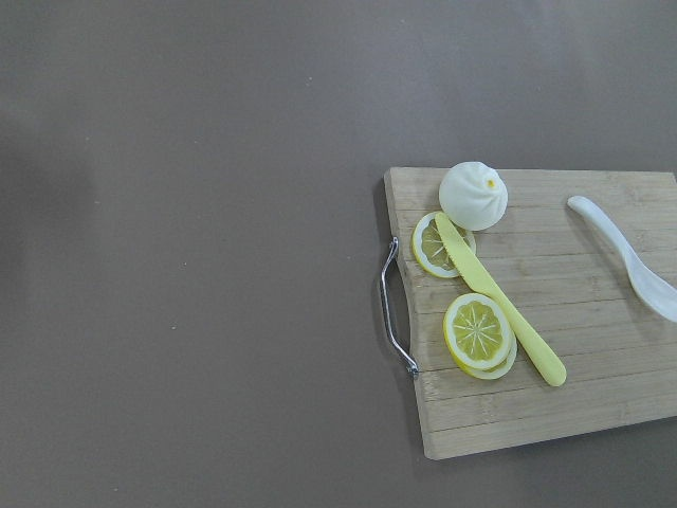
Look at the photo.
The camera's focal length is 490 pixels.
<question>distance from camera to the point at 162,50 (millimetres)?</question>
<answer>about 408 millimetres</answer>
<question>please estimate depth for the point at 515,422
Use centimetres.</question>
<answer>about 38.9 centimetres</answer>
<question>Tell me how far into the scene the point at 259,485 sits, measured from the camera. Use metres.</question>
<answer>about 0.336 metres</answer>
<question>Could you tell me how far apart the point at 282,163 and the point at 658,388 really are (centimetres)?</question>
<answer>about 38.7 centimetres</answer>
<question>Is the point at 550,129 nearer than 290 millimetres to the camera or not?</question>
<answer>no</answer>
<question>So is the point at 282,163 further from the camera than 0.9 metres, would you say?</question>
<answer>no</answer>
